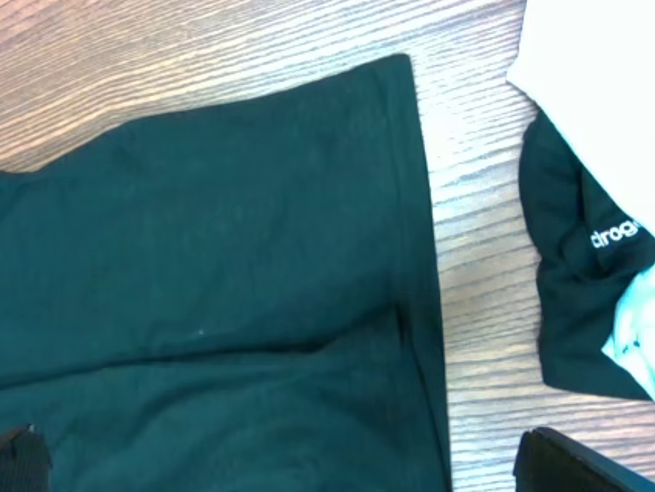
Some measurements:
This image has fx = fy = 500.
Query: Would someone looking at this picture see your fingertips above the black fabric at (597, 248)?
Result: No.
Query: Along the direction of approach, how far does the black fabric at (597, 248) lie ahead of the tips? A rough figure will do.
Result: 19 cm.
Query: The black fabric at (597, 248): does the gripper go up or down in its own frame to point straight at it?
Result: Down.
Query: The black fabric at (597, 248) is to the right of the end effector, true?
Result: Yes.
